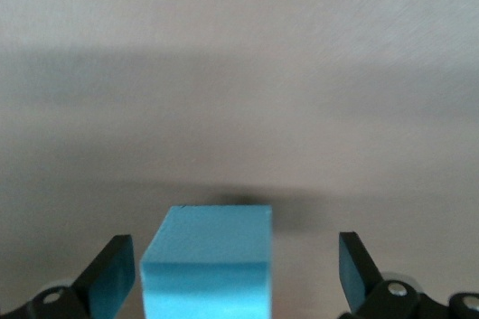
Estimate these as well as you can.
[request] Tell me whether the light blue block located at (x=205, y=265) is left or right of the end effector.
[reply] left
